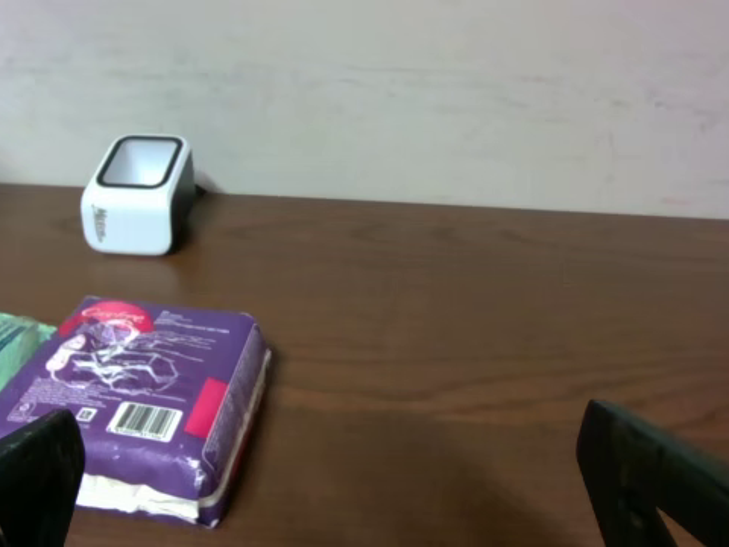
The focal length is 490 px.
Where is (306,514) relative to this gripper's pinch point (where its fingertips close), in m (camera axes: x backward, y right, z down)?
(-0.161, -0.022, 0.091)

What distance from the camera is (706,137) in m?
0.548

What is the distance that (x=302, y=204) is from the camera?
57.9 cm

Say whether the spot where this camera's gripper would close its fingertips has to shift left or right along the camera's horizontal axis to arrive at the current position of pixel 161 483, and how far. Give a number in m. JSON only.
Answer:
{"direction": "left", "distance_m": 0.085}

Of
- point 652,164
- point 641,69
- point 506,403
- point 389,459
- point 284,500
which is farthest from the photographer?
point 652,164

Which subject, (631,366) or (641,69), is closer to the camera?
(631,366)

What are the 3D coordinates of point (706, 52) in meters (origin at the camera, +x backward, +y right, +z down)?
(-0.505, 0.332, -0.215)

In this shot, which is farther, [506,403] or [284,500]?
[506,403]

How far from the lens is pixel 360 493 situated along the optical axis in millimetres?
268

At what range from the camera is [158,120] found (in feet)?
1.788

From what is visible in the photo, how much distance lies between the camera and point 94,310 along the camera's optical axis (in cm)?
29.2

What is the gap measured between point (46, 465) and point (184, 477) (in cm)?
15.7

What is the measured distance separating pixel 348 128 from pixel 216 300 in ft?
0.832

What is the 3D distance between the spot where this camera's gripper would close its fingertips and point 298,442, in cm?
21.2

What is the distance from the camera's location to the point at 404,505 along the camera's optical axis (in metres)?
0.264

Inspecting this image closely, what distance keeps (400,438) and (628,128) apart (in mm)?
436

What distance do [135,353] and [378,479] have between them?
152 mm

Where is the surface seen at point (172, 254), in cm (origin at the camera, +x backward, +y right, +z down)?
(-47.0, -18.9, -1.9)

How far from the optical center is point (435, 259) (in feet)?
1.591

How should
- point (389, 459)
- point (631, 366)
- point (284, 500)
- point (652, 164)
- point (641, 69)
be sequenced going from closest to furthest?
point (284, 500) → point (389, 459) → point (631, 366) → point (641, 69) → point (652, 164)

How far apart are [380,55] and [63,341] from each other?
405mm

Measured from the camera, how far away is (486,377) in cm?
35.0

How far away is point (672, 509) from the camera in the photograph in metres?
0.075

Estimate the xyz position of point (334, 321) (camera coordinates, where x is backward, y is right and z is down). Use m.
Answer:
(-0.394, -0.024, 0.038)

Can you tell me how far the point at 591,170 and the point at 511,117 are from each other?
113 mm

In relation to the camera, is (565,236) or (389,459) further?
(565,236)

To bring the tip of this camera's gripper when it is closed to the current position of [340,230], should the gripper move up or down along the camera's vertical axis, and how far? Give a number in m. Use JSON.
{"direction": "up", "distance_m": 0.081}
